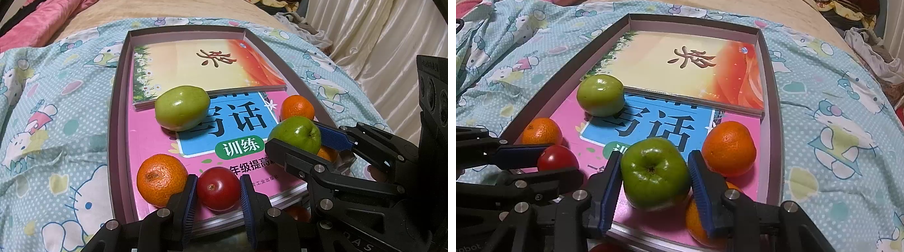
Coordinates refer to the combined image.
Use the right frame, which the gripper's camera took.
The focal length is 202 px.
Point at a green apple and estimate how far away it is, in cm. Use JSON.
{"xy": [654, 176], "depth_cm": 9.4}
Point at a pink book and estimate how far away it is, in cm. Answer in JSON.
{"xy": [568, 111], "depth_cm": 20.3}
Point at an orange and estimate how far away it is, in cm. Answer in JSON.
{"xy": [729, 148], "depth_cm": 12.3}
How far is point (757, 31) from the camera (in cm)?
26.9
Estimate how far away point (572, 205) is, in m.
0.069
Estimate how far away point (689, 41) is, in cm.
27.6
